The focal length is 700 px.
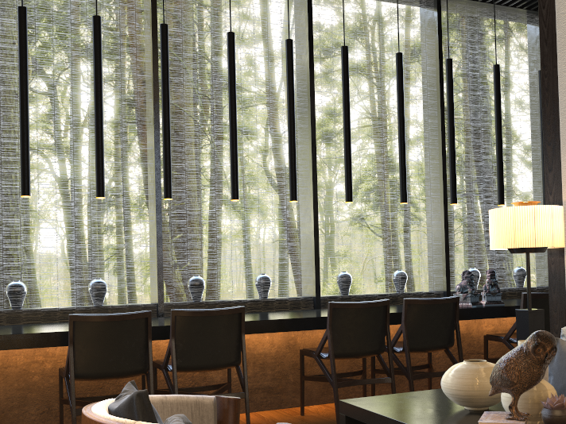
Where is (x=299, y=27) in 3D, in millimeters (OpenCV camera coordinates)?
(165, -1793, 6987)

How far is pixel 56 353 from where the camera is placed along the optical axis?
4.72m

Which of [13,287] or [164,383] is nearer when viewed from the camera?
[164,383]

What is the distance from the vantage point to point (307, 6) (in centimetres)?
698

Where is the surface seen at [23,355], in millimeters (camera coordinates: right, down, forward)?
(-1683, 936, 4652)

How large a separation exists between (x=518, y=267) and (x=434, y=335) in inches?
126

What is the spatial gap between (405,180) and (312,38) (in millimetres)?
1964

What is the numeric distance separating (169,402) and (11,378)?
244cm

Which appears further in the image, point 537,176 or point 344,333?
point 537,176

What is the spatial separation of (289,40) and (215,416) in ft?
11.8

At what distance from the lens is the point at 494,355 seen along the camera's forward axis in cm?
597

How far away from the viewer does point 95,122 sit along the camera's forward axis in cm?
499

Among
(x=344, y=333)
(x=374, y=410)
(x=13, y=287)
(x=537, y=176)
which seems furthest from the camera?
(x=537, y=176)

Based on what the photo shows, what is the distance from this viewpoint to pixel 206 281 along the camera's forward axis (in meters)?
19.6

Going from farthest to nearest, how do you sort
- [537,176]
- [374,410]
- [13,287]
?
[537,176] > [13,287] > [374,410]

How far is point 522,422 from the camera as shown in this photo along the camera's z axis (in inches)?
75.6

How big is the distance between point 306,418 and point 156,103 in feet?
10.2

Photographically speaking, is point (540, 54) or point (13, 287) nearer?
point (540, 54)

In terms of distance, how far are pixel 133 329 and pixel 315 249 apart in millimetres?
2878

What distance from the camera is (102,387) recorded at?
480cm

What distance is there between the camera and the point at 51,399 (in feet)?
15.4

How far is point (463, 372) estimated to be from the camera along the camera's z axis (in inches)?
92.3

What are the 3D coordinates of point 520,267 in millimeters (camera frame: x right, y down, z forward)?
(2685, 631, 7784)
